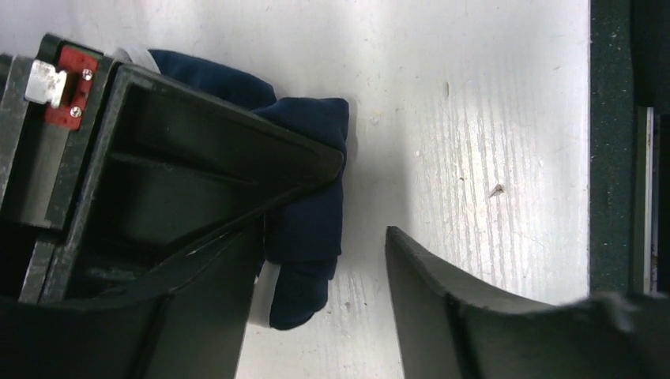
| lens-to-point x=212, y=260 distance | 97 millimeters. |
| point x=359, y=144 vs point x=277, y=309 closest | Point x=277, y=309. |
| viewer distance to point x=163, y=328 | 66 millimeters. |
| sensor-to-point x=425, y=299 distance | 79 millimeters. |
